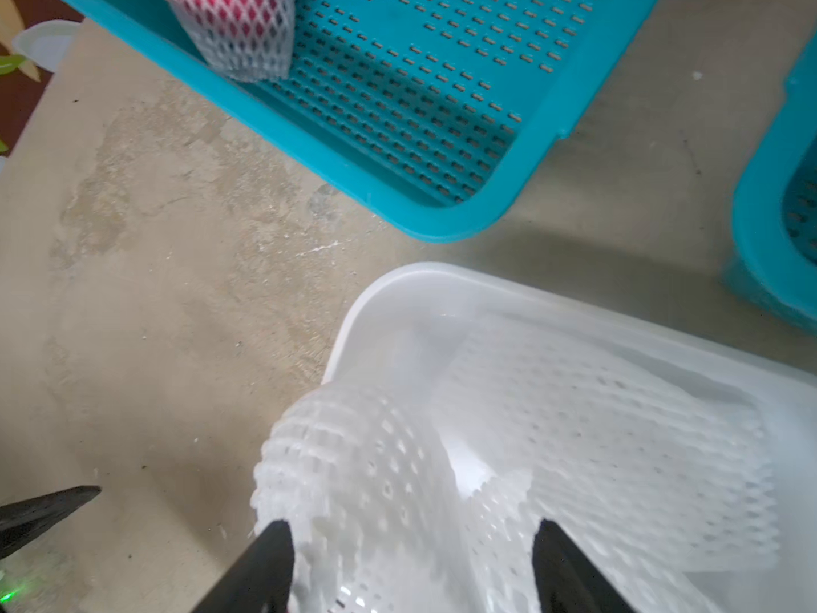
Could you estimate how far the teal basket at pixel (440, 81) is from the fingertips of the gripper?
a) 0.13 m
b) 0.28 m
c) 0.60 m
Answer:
b)
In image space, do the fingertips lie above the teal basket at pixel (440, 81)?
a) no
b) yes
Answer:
a)
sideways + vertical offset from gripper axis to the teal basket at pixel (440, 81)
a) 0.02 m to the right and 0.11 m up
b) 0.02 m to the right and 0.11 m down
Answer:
a)
